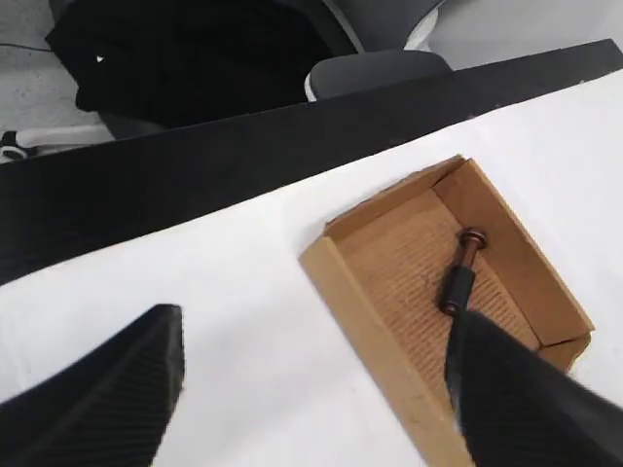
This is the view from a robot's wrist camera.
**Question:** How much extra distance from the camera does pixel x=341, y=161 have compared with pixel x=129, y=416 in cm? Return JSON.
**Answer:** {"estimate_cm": 28.0}

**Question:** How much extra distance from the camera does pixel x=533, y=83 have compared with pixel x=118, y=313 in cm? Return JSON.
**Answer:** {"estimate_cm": 29.6}

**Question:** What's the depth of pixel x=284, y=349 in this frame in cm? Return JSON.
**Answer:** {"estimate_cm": 28.1}

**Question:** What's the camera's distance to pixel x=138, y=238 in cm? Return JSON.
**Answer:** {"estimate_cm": 27.3}

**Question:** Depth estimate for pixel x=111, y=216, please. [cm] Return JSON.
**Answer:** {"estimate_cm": 27.3}

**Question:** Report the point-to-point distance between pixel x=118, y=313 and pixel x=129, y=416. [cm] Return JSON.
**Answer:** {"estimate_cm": 17.7}

